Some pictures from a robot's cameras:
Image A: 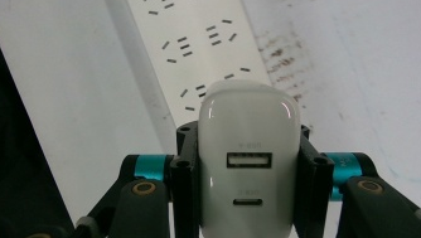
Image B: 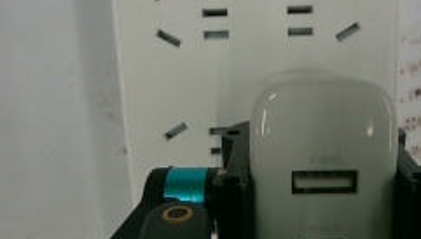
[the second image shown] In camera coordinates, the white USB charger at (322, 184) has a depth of 8.0 centimetres.
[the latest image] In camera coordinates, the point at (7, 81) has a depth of 16.0 centimetres.
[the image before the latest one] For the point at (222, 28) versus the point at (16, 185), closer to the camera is the point at (222, 28).
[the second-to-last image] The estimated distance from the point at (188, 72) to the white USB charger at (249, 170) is 15.7 centimetres.
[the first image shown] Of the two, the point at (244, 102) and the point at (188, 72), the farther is the point at (188, 72).
